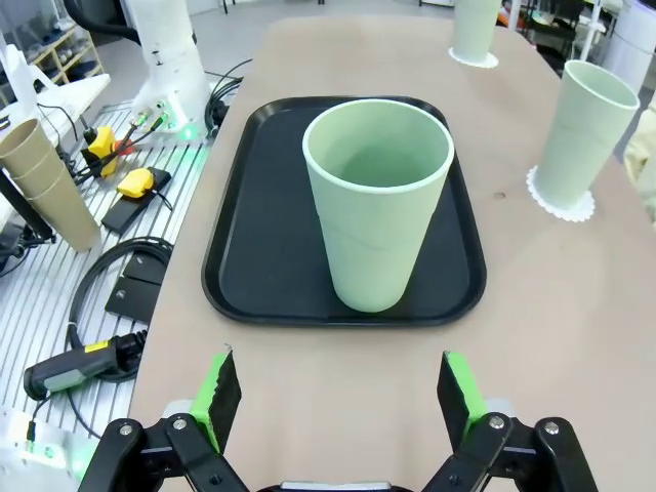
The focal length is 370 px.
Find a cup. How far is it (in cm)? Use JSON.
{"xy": [379, 156], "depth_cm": 25.2}
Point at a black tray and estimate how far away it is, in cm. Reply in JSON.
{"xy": [264, 269], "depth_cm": 34.3}
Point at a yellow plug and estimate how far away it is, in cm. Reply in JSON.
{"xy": [139, 179], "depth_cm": 60.2}
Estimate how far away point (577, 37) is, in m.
2.098
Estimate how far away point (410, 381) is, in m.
0.279
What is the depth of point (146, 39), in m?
0.558
